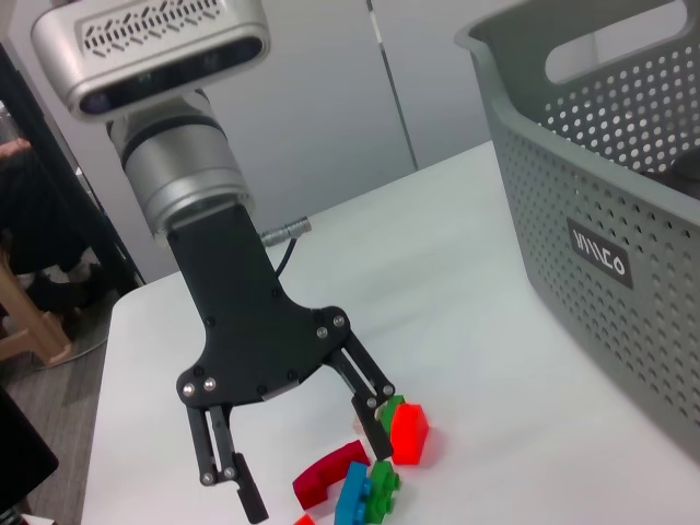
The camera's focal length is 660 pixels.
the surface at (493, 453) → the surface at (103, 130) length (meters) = 0.650
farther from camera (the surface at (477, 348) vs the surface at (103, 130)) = surface at (103, 130)
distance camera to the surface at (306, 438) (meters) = 0.445
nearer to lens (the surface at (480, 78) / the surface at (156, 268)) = surface at (480, 78)
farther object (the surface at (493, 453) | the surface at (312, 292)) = surface at (312, 292)
